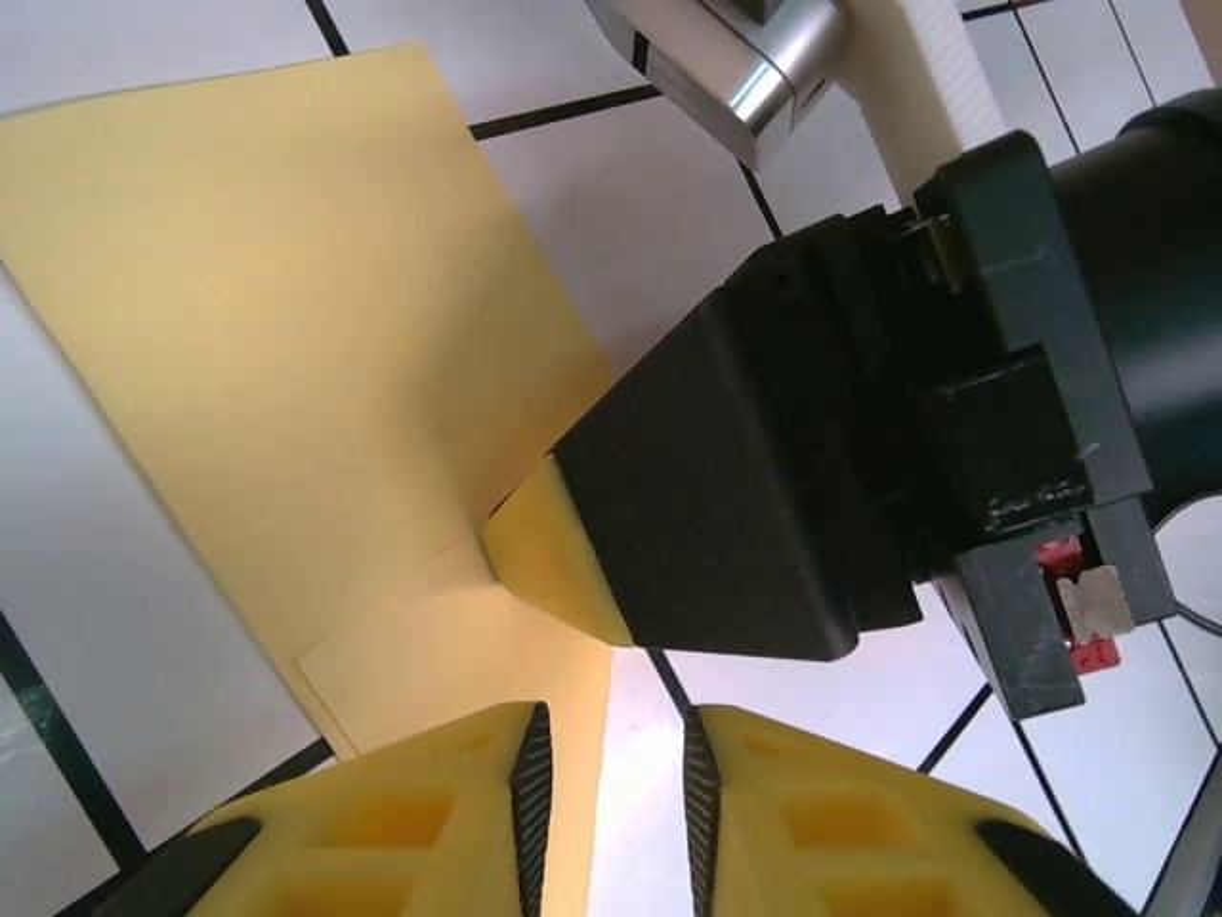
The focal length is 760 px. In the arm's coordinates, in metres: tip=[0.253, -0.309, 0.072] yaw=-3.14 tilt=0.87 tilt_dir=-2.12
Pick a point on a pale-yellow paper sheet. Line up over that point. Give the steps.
Pale-yellow paper sheet: at (281, 266)
Spot straight below the gripper: (444, 708)
Offset right in the picture ≈ -0.038 m
Offset up in the picture ≈ 0.083 m
Picture right, in the arm's axes = (cos(yaw), sin(yaw)) = (cos(-3.14), sin(-3.14)) = (-1.000, -0.002)
Picture up, in the arm's axes = (-sin(yaw), cos(yaw)) = (0.002, -1.000)
Move = offset right × picture right + offset up × picture up = -0.038 × (-1.000, -0.002) + 0.083 × (0.002, -1.000) = (0.038, -0.083) m
Goal = tip + move = (0.253, -0.309) + (0.038, -0.083) = (0.291, -0.392) m
Distance to move = √(0.038² + (-0.083)²) = 0.091 m
Lined up to begin with (within 0.02 m)? 0.091 ≥ 0.02, so no
